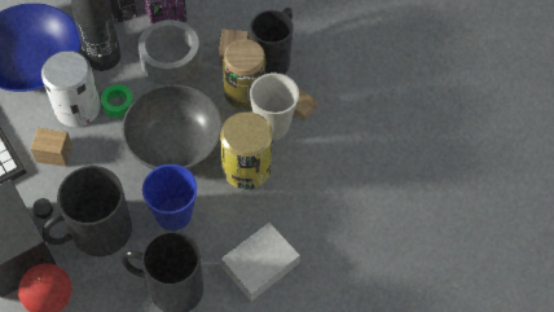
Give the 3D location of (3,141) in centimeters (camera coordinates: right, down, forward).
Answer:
(-42.7, -2.2, 125.5)

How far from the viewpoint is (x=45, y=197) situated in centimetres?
122.6

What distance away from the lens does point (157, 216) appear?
1.16 m

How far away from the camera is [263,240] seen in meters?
1.17

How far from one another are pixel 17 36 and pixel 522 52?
33.20 inches

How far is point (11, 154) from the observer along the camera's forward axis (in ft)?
4.08

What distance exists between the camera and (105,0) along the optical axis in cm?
122.6

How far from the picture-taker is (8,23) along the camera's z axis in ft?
4.45

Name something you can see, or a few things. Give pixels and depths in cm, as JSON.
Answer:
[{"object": "bowl", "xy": [171, 127], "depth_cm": 129.0}, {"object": "cup", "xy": [275, 100], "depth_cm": 128.4}, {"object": "mug", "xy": [273, 31], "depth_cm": 133.9}]

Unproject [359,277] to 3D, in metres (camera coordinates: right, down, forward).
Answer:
(0.115, 0.172, 1.186)

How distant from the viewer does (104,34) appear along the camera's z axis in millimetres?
1266

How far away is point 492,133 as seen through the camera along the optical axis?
1311 mm
